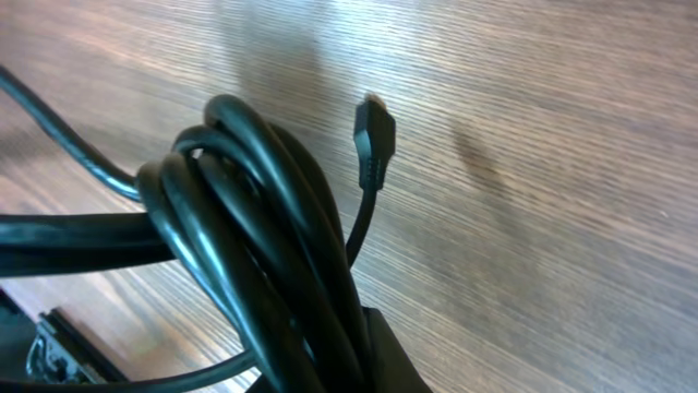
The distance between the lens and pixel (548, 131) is 18.2 centimetres.
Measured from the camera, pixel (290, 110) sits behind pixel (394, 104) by 3.8 centimetres.
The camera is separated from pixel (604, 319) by 17.9 centimetres.
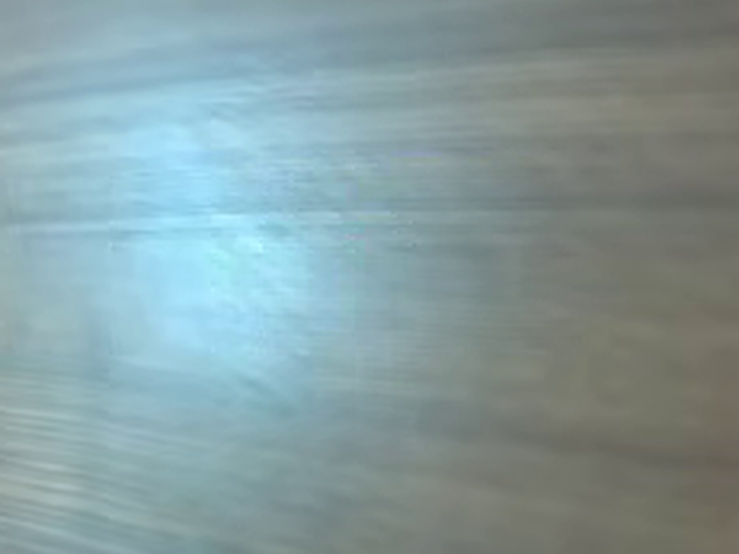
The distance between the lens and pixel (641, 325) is 26.3 centimetres.
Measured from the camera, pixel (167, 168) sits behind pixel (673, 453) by 7.6 centimetres.
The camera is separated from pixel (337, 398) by 29.6 centimetres.
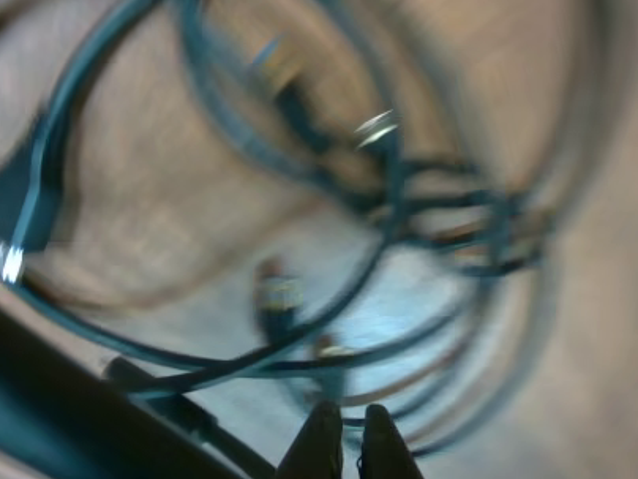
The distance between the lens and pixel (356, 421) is 24.6 centimetres.
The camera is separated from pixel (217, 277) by 19.5 centimetres.
